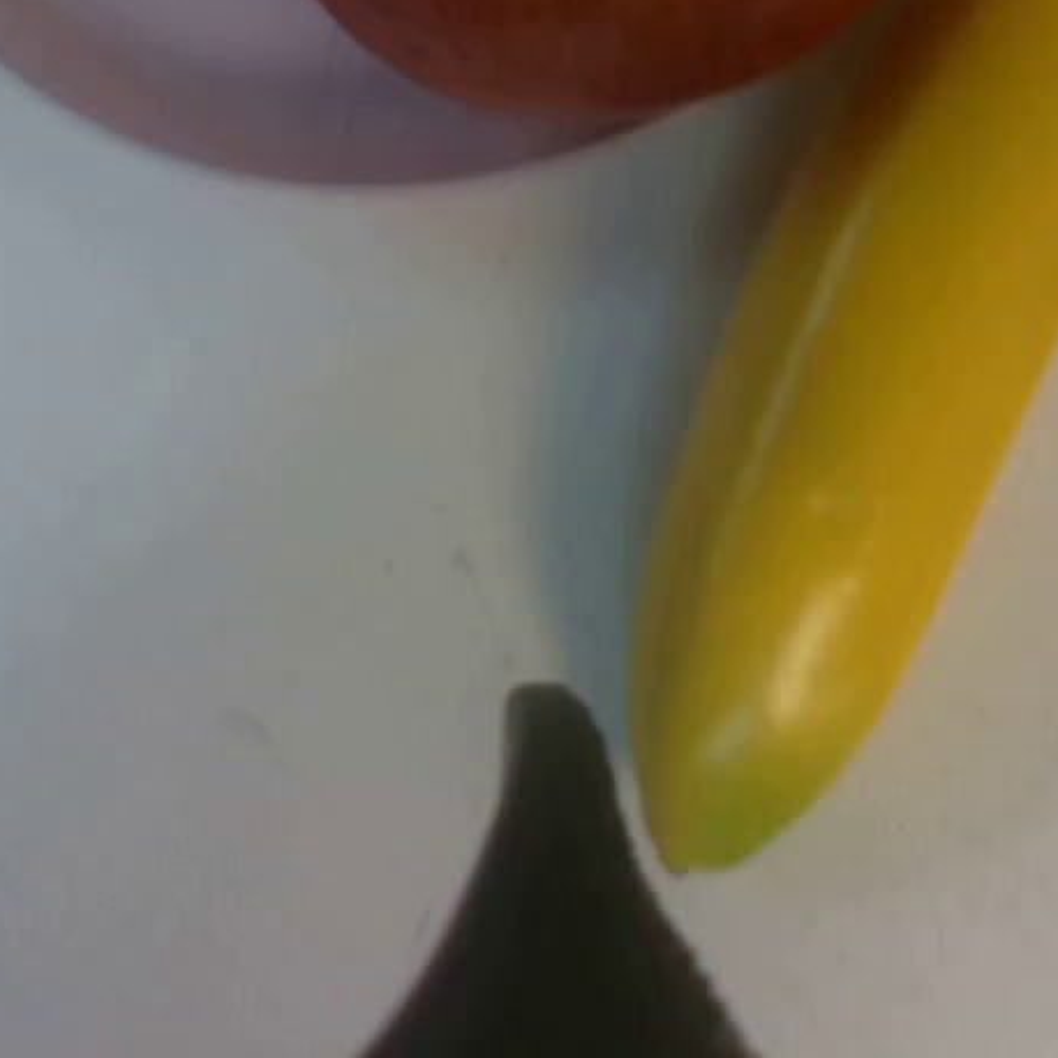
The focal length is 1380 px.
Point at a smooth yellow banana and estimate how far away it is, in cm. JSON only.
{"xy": [842, 481], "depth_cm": 15.8}
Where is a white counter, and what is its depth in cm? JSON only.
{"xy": [33, 641], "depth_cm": 21.7}
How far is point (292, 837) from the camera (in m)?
0.212
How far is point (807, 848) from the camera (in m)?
0.197
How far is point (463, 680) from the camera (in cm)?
20.5
